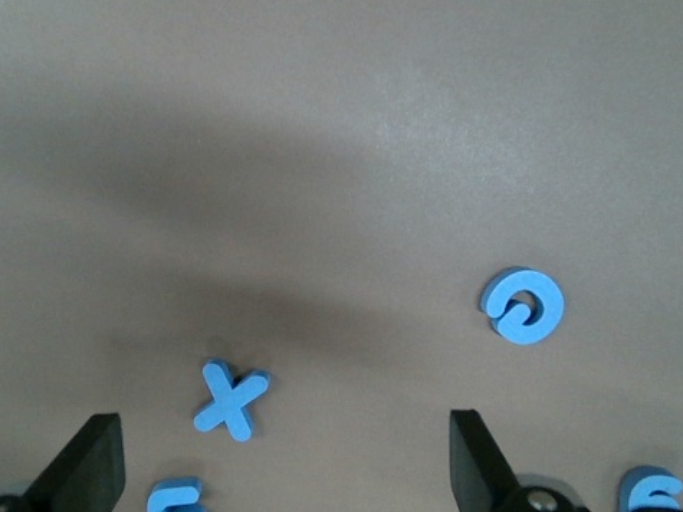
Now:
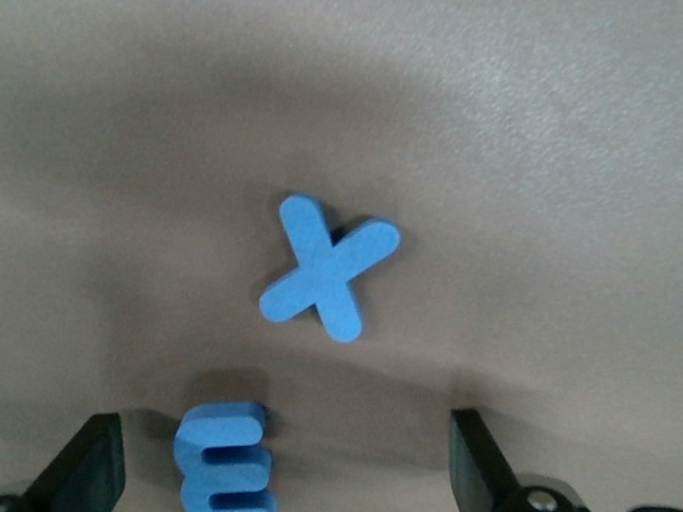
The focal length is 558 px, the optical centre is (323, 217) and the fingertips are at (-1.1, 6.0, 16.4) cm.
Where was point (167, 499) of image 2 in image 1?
out of view
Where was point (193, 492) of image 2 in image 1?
out of view
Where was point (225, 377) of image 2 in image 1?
[176, 463]
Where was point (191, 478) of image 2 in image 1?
out of view
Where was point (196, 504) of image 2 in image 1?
out of view
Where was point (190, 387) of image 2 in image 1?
[157, 469]
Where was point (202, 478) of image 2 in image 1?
out of view
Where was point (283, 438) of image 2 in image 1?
[212, 499]
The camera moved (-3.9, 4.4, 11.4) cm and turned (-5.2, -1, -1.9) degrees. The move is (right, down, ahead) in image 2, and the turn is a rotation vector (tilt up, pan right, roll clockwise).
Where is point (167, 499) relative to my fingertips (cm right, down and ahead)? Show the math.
In image 1: out of view, so can't triangulate
Depth ≈ 15.3 cm
Right of the camera = (x − centre x) × depth ÷ focal length = (167 − 323) × 15.3 ÷ 558 = -4.3 cm
Down from the camera = (y − centre y) × depth ÷ focal length = (499 − 217) × 15.3 ÷ 558 = 7.7 cm
Offset = (right, down, depth) − fingertips = (-4.3, 7.7, 15.3) − (-1.1, 6.0, 16.4) = (-3.2, 1.7, -1.1) cm
Between the fingers? maybe
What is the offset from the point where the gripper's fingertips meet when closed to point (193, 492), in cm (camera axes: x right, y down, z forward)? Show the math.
In image 1: out of view, so can't triangulate
Depth ≈ 14.5 cm
Right of the camera = (x − centre x) × depth ÷ focal length = (193 − 323) × 14.5 ÷ 558 = -3.4 cm
Down from the camera = (y − centre y) × depth ÷ focal length = (492 − 217) × 14.5 ÷ 558 = 7.1 cm
Offset = (right, down, depth) − fingertips = (-3.4, 7.1, 14.5) − (-1.1, 6.0, 16.4) = (-2.3, 1.1, -1.9) cm
Between the fingers? maybe
